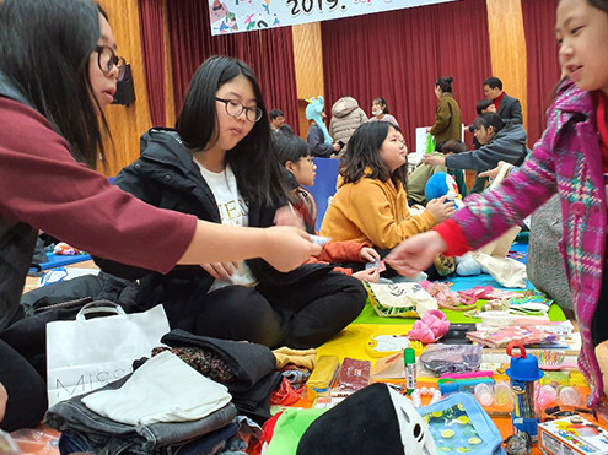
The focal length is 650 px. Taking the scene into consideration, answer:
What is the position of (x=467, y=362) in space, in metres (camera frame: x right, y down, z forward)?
(0.53, 0.44, 2.08)

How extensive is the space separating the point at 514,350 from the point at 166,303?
1168 millimetres

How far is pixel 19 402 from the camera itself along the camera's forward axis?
5.77 feet

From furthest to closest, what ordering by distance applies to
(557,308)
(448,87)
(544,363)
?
(448,87), (557,308), (544,363)

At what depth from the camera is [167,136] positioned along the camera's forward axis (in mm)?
2220

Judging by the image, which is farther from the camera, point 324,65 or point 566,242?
point 324,65

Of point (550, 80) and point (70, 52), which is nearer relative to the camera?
point (70, 52)

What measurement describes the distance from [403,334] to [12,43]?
1880 millimetres

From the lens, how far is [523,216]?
63.9 inches

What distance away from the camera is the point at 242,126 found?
2.22 meters

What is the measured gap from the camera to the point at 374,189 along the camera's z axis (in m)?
3.08

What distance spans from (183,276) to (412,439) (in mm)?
1365

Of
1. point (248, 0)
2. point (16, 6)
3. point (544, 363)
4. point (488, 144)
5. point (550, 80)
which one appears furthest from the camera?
point (550, 80)

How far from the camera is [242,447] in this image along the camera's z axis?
1.62 meters

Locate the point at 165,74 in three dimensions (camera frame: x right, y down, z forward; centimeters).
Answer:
(-153, -170, 720)

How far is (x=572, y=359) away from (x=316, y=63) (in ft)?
28.2

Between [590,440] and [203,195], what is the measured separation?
1354 mm

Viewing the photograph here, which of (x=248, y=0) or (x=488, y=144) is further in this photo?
(x=248, y=0)

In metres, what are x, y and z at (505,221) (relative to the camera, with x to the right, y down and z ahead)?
(0.50, -0.02, 1.58)

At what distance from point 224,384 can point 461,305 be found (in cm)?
151

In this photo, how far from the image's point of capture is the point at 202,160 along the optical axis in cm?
234

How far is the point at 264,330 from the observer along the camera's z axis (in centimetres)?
225

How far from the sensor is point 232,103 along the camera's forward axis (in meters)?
2.20
